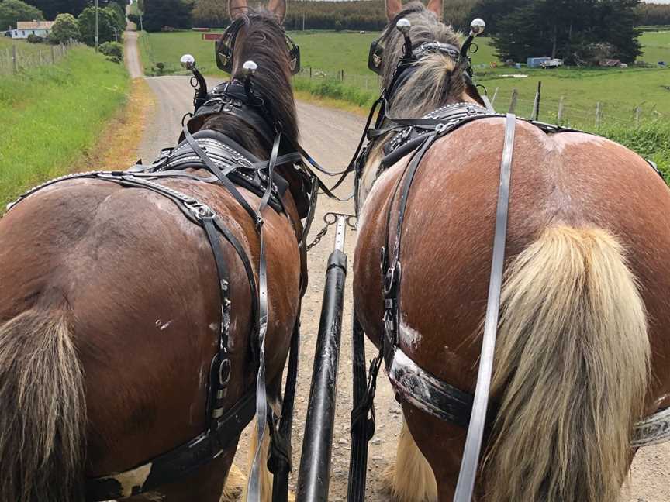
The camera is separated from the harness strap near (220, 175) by two hundred ninety-one centimetres.
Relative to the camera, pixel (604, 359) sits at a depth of two hundred thirty-four centimetres.
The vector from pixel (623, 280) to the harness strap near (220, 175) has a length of one hundred forty-nine centimetres.
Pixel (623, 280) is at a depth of two hundred thirty-five centimetres.
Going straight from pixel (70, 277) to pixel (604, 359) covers one hundred sixty-nine centimetres.
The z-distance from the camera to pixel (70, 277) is two hundred forty-three centimetres.
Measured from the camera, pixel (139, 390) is two hundred forty-six centimetres away.
